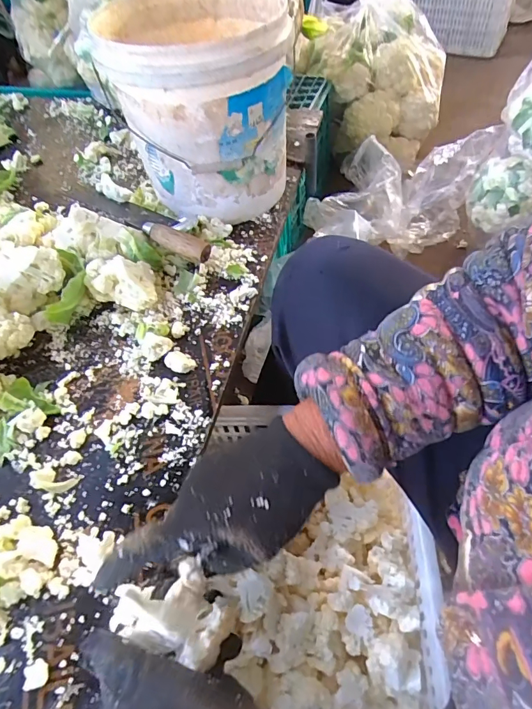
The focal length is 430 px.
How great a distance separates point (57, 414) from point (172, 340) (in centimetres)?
15.7

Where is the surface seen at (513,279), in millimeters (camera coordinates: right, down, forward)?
(176, -53, 301)

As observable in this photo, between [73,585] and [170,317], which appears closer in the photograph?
[73,585]

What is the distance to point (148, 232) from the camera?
0.616 meters

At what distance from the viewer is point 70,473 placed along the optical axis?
0.473m

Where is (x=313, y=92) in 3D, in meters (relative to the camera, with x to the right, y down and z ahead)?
(0.127, -0.703, 1.145)

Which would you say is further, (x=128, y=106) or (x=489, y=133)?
(x=489, y=133)

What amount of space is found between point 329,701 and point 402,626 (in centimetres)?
10.8

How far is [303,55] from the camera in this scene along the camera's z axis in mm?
1227

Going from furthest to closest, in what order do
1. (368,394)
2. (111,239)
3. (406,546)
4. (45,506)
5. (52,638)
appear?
(111,239), (406,546), (45,506), (52,638), (368,394)

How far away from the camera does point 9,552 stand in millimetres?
407

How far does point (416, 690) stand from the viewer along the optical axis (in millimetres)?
463

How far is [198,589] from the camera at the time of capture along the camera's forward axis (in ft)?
1.054

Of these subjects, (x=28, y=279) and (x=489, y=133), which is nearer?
(x=28, y=279)

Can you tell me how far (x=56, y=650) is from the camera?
384mm

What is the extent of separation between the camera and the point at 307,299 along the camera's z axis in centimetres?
44.0

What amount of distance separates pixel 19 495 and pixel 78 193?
0.544 meters

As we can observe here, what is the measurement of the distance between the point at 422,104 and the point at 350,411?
126.9cm

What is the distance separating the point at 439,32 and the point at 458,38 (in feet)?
0.309

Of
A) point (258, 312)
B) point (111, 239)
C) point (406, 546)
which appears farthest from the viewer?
point (258, 312)

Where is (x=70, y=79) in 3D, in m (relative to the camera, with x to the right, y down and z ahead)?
(-0.526, -0.743, 1.170)

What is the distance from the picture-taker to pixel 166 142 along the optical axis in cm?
58.0

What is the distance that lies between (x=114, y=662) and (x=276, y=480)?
153mm
